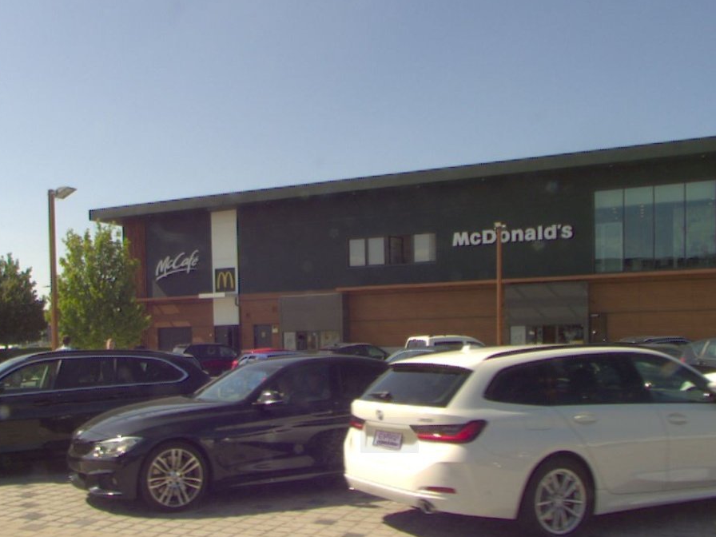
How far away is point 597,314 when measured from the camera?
125 feet

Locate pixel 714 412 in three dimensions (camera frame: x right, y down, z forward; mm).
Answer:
(2914, 1168, 6905)

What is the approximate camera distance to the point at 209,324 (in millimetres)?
44778

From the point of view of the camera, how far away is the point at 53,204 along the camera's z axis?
21566 mm

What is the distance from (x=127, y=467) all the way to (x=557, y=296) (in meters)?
32.9

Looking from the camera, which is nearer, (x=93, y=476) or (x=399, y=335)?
(x=93, y=476)

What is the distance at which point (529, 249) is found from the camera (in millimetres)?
39453

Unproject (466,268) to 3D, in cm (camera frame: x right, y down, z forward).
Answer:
(522, 4, 4031)

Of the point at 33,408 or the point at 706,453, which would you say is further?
the point at 33,408

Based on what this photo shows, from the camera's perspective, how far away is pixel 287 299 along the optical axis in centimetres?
4208

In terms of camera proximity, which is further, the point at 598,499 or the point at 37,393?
the point at 37,393

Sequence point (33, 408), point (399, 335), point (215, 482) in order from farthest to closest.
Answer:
point (399, 335) → point (33, 408) → point (215, 482)

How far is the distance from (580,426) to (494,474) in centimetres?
87

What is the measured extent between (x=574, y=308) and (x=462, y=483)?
1302 inches

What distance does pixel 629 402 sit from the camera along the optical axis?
21.3ft

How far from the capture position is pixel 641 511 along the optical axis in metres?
6.43

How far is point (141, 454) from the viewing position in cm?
684

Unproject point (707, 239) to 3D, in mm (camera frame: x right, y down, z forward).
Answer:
(16108, -1141, 39867)

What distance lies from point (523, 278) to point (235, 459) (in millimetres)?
33344

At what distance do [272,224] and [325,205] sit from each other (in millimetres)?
3259

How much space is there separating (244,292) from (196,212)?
5130 mm

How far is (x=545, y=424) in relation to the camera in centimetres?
602

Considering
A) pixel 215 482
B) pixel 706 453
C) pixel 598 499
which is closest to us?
pixel 598 499
